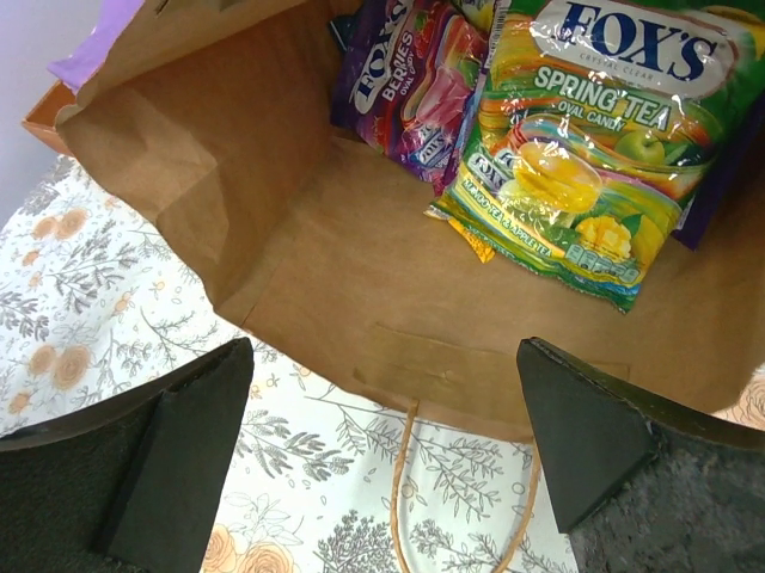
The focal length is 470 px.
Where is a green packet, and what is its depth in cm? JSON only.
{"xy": [614, 100], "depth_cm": 24.4}
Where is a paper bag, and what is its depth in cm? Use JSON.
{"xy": [200, 124], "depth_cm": 24.5}
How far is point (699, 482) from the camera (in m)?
0.06
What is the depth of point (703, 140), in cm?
23.0
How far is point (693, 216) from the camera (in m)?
0.25
